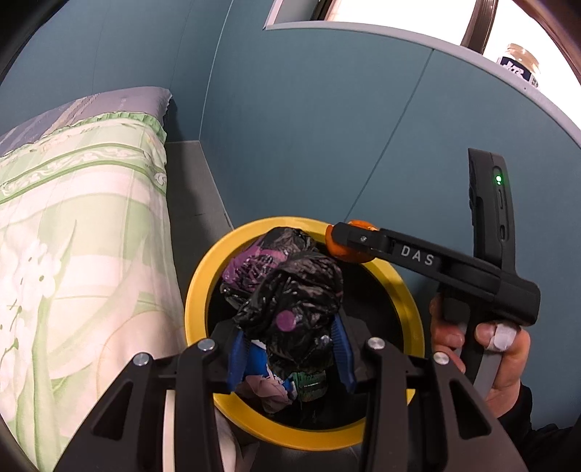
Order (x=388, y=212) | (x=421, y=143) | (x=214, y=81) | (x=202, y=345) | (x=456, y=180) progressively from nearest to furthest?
(x=202, y=345), (x=456, y=180), (x=421, y=143), (x=388, y=212), (x=214, y=81)

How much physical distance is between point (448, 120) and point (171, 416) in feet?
1.488

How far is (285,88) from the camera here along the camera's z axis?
0.494 meters

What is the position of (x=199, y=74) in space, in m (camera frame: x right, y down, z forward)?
(-0.613, -1.167, 1.084)

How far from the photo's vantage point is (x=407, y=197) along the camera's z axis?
0.295 m

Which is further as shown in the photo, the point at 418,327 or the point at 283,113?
the point at 283,113

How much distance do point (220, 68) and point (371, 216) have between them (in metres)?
1.266

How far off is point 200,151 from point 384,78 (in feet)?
4.695

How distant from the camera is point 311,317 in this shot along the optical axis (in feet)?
0.283

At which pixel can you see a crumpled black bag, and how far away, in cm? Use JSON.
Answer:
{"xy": [290, 290], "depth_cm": 8.6}

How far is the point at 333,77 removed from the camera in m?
0.351

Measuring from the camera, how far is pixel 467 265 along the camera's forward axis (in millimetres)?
93

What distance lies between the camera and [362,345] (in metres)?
0.077

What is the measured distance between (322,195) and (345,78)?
0.253 metres

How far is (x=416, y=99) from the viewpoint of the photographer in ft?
0.767

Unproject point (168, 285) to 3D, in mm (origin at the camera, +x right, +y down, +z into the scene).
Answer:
(-161, 52, 260)

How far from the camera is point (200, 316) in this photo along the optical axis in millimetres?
172

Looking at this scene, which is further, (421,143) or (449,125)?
(421,143)

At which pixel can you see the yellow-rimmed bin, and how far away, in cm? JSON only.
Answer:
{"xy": [198, 297], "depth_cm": 18.2}
